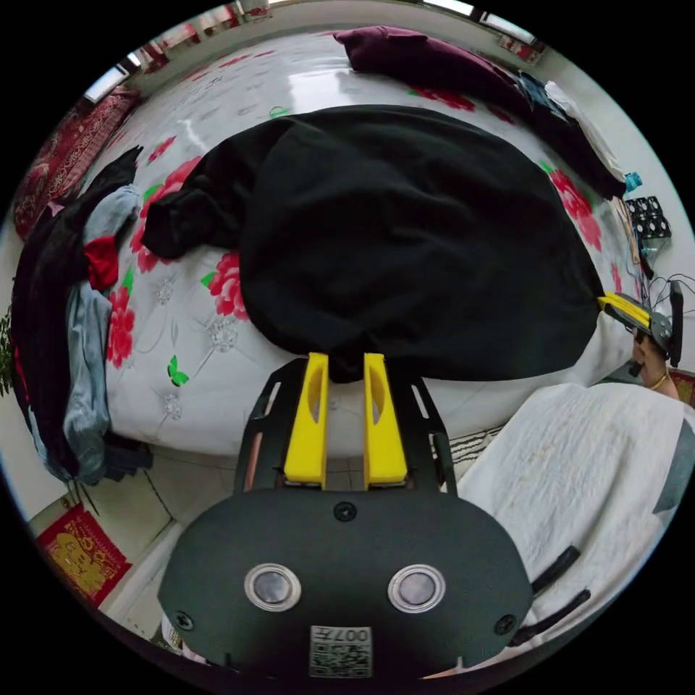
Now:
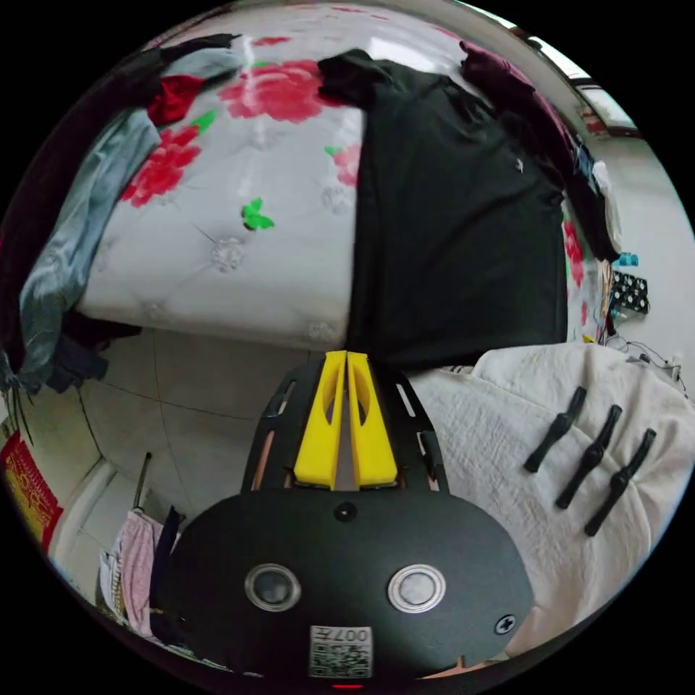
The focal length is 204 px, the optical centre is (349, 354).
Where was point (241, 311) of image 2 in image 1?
[198, 444]
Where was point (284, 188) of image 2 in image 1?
[184, 339]
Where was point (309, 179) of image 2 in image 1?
[196, 322]
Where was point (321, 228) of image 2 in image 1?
[217, 369]
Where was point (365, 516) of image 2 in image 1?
on the gripper
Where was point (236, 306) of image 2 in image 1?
[193, 441]
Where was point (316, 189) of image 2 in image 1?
[203, 330]
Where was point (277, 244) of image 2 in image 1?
[195, 393]
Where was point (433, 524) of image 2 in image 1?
on the gripper
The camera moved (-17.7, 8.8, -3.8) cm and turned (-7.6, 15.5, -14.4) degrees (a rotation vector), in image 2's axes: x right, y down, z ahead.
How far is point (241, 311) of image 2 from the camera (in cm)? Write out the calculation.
Match in image 1: (198, 444)
Lens distortion: too large to triangulate
Depth ≈ 21.3 cm
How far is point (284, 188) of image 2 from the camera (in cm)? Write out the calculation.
Match in image 1: (184, 339)
Lens distortion: too large to triangulate
Depth ≈ 18.4 cm
